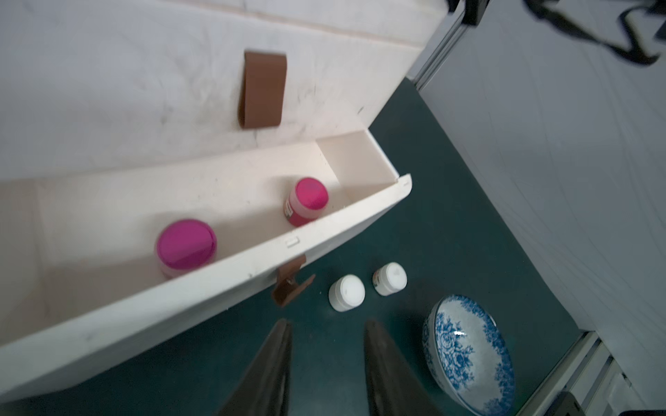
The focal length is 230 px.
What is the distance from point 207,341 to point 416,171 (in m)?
0.441

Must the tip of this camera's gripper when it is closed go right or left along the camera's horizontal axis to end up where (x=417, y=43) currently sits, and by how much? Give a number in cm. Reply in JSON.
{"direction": "right", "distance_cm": 6.3}

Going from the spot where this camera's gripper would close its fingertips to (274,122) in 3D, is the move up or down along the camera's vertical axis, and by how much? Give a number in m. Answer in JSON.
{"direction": "up", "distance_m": 0.098}

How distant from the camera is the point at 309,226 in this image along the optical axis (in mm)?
139

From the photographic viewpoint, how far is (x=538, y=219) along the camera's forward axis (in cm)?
53.6

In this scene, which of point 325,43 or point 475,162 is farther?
point 475,162

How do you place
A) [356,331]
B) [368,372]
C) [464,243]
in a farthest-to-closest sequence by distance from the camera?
[464,243]
[356,331]
[368,372]

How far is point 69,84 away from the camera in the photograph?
0.304 ft

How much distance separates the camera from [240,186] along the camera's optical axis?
215mm

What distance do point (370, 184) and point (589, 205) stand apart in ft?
1.761

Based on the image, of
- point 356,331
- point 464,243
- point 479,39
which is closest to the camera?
point 356,331

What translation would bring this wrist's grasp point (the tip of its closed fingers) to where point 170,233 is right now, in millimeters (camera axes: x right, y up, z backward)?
(-99, 32, -49)

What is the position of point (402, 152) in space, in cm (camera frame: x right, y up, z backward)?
(15.6, 10.0, -50.1)

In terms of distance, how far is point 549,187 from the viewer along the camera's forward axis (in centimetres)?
51.9

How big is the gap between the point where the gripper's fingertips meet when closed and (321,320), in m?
0.188

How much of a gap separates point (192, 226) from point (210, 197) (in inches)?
2.04

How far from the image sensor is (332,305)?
0.275m

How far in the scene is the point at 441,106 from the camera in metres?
0.714

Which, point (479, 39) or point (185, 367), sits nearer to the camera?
point (185, 367)

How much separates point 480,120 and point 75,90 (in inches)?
29.68

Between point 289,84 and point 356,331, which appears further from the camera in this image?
point 356,331

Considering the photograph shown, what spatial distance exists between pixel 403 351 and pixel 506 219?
1.584ft

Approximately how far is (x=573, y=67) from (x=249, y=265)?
710 mm

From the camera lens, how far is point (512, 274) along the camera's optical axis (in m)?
0.457

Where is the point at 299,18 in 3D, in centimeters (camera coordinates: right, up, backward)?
(-1.5, 8.7, -11.8)

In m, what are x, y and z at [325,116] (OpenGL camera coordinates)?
(-0.003, 0.063, -0.184)

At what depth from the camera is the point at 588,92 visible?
0.462m
